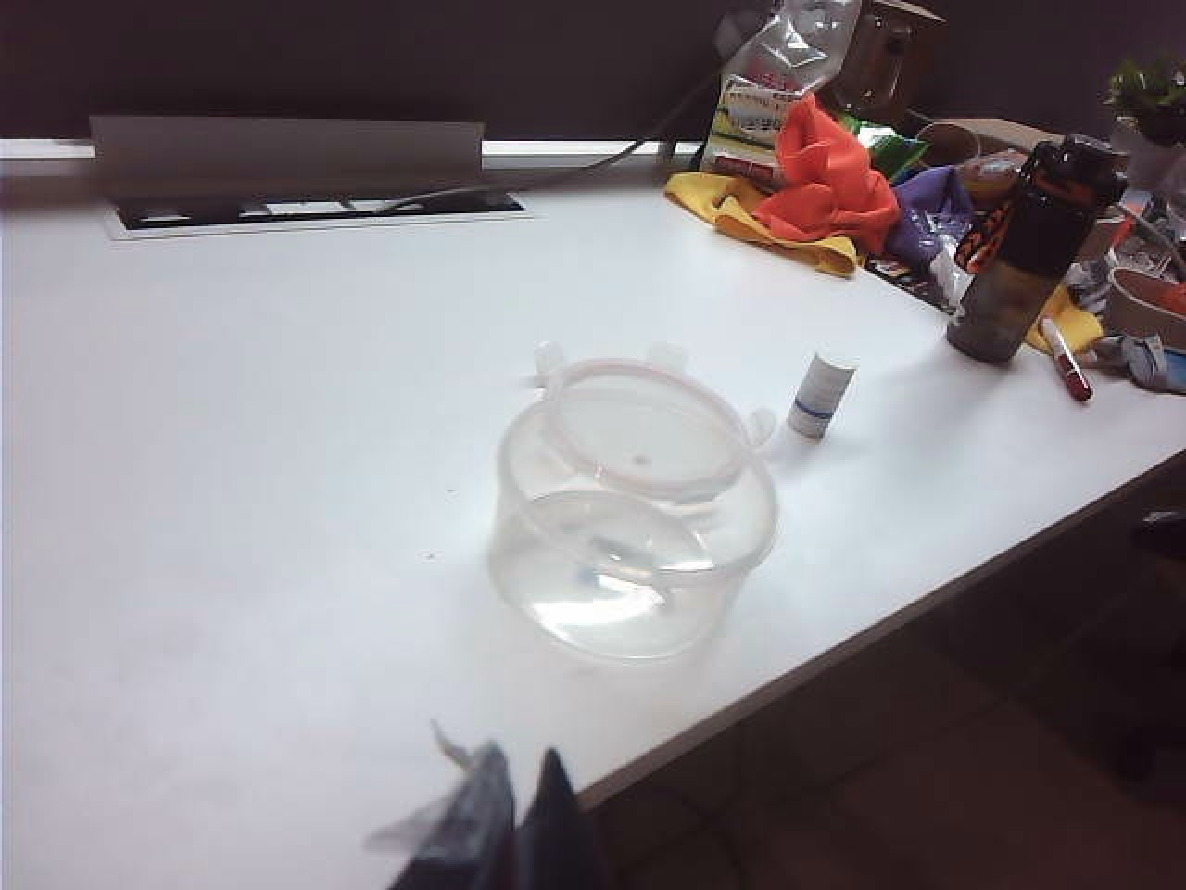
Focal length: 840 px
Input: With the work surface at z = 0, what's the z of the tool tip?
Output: The tips are 25.8 centimetres up.
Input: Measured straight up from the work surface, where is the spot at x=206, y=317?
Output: Its height is 0.0 centimetres.
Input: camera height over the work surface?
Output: It's 34.5 centimetres up.
